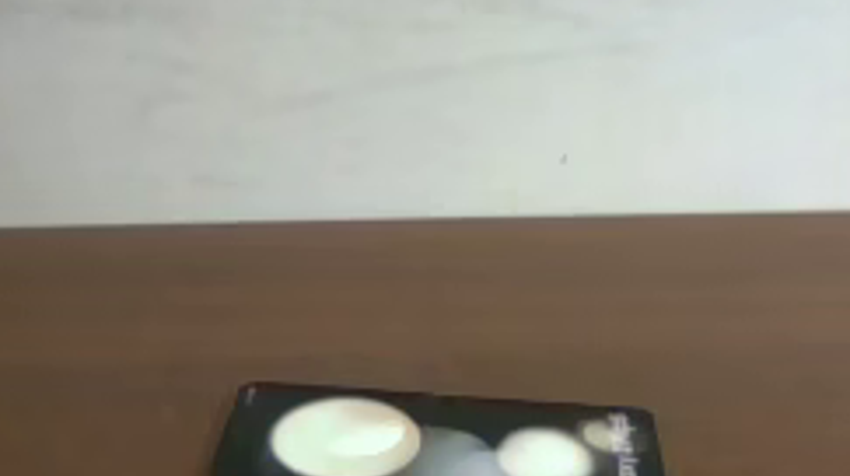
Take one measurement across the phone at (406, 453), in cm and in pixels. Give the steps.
Actual size ≈ 17.0 cm
Edge pixels: (220, 440), (663, 472)
Size in the image = sqrt((663 - 220)^2 + (472 - 440)^2) = 444 px
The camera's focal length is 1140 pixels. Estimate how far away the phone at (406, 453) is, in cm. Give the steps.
Distance from the camera = focal length * actual size / size in the image = 1140 * 17.0 / 444 = 43.6 cm
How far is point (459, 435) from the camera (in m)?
0.446
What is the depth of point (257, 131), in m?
0.613
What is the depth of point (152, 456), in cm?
44.4
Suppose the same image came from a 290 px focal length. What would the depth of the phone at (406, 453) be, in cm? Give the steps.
Distance from the camera = focal length * actual size / size in the image = 290 * 17.0 / 444 = 11.1 cm
